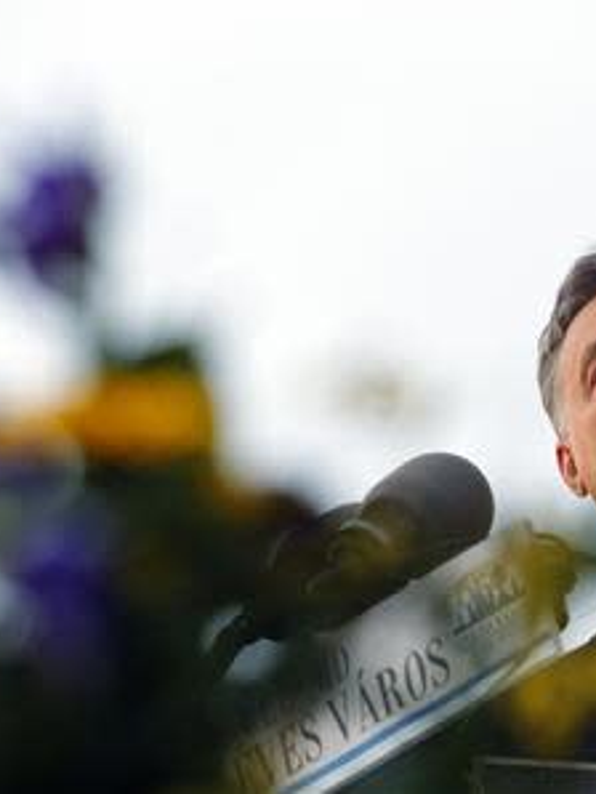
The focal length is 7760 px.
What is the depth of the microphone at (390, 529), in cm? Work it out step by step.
Edges: (307, 586), (486, 477)
True size across the view ~ 9.5 cm
Size in pixels = sqrt((486 - 307)**2 + (586 - 477)**2) = 210 px
Depth = focal length * true size / size in pixels = 7760 * 9.5 / 210 = 351.0 cm
